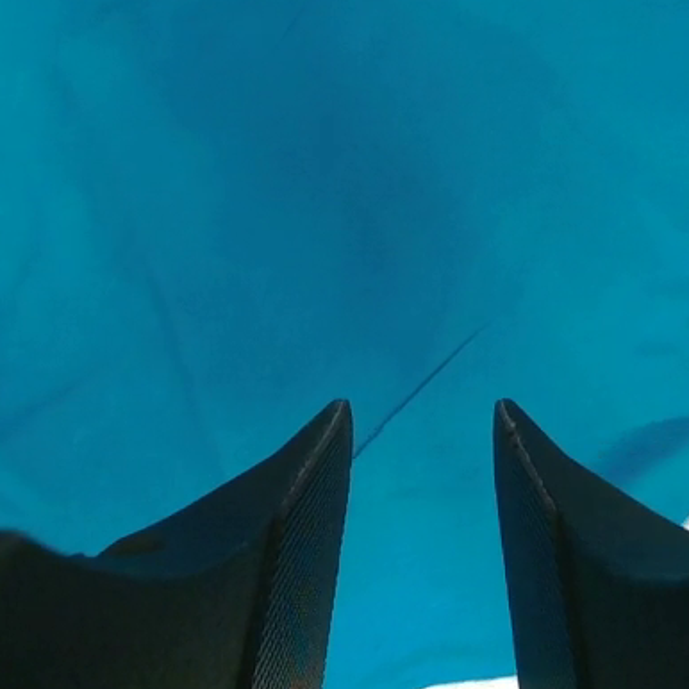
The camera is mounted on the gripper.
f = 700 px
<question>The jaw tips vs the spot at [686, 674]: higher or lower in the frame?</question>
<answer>higher</answer>
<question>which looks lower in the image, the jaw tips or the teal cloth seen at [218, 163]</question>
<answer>the jaw tips</answer>
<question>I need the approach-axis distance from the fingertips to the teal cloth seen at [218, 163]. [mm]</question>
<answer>around 78 mm</answer>
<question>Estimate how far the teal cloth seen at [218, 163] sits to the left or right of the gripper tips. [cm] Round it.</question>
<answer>6 cm to the left</answer>
